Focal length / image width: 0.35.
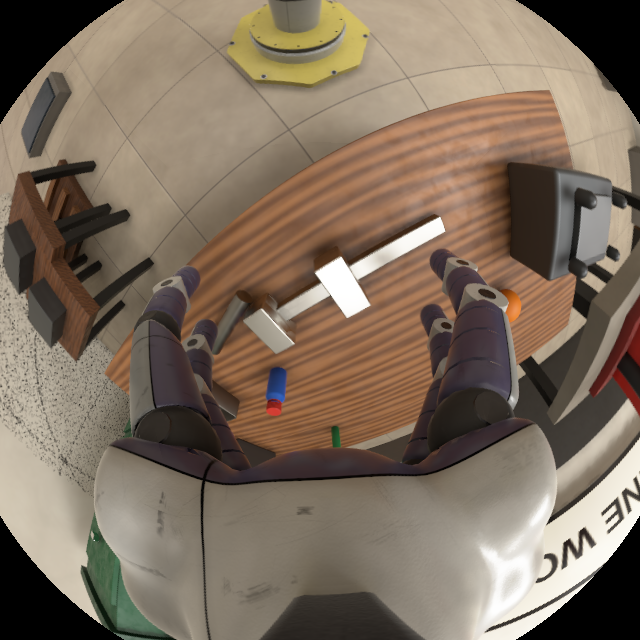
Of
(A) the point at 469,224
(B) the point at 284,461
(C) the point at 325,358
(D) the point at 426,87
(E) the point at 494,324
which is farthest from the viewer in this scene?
(D) the point at 426,87

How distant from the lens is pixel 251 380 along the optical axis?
1.346 feet

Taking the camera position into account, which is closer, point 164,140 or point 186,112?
point 186,112

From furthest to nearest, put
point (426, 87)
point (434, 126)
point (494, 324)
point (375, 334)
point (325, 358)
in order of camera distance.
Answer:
point (426, 87), point (325, 358), point (375, 334), point (434, 126), point (494, 324)

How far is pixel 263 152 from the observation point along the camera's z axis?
730 millimetres

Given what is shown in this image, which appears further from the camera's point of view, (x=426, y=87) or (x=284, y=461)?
(x=426, y=87)

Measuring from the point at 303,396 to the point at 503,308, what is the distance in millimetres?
407

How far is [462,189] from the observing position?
22.6 cm

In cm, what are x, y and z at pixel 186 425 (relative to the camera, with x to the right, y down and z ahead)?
(-3.8, 3.0, 5.2)

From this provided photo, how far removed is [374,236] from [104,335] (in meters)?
2.031

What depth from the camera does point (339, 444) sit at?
0.473m

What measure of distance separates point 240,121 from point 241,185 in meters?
0.298

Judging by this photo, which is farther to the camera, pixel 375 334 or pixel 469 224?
pixel 375 334

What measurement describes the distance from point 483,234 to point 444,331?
0.216 metres

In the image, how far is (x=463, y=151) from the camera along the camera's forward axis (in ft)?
0.640

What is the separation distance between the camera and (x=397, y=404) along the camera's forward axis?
1.570 ft

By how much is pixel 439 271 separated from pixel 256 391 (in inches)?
15.52

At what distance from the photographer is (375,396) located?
453 mm

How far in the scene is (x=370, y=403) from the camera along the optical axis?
1.534ft

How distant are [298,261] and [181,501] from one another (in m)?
0.279

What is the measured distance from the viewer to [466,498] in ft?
0.096

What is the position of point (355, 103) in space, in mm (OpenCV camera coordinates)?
(145, -884, 614)

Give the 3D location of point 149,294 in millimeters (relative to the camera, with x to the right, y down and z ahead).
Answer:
(-1002, -150, 1061)
